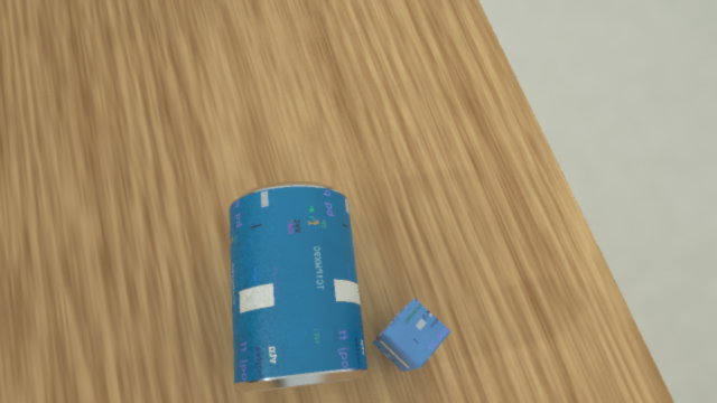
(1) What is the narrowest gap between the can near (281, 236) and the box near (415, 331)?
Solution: 0.009 m
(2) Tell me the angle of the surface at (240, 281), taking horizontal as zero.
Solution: 54 degrees
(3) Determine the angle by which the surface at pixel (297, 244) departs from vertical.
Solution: 84 degrees
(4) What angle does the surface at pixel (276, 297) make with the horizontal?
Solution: 15 degrees
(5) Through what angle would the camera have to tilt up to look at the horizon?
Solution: 69 degrees
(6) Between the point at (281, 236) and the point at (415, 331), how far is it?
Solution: 0.089 m
